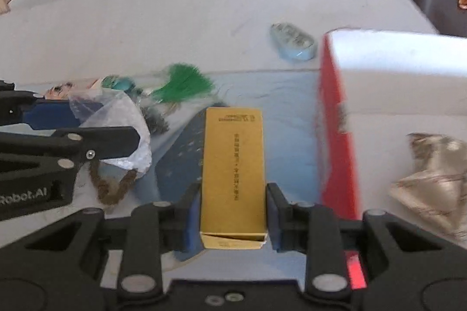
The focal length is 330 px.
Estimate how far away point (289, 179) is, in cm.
31.3
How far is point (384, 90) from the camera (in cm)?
32.9
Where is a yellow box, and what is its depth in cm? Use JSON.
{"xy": [233, 186], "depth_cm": 13.6}
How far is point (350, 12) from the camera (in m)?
0.511
